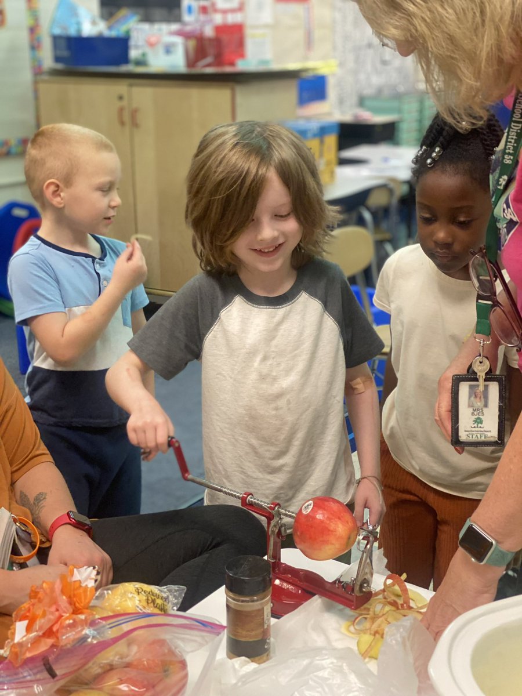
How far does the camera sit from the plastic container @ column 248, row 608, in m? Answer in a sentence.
The plastic container @ column 248, row 608 appears at a camera distance of 1.400 m.
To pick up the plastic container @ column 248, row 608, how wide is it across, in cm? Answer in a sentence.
To grasp the plastic container @ column 248, row 608, the gripper must open about 4.7 cm.
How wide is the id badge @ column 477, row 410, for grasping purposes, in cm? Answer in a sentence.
The id badge @ column 477, row 410 is approximately 6.9 cm in width.
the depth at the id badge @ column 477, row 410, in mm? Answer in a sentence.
Looking through the camera, the id badge @ column 477, row 410 is about 1612 mm away.
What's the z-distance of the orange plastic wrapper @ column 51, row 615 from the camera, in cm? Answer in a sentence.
The distance from the camera to the orange plastic wrapper @ column 51, row 615 is 136.9 cm.
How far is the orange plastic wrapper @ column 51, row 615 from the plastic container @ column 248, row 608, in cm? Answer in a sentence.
The vector from the orange plastic wrapper @ column 51, row 615 to the plastic container @ column 248, row 608 has a length of 21.9 cm.
